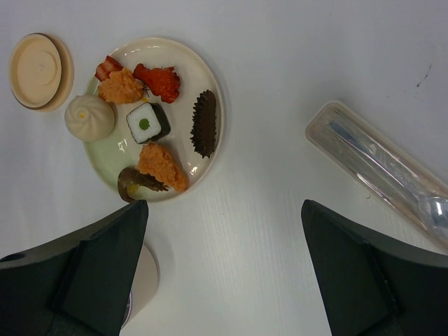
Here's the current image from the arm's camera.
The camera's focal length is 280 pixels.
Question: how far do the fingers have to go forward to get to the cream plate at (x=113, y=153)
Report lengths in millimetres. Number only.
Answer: 179

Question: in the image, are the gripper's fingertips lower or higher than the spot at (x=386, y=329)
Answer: Higher.

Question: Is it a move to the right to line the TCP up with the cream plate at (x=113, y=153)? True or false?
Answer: False.

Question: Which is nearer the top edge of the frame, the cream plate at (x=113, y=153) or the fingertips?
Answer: The cream plate at (x=113, y=153).

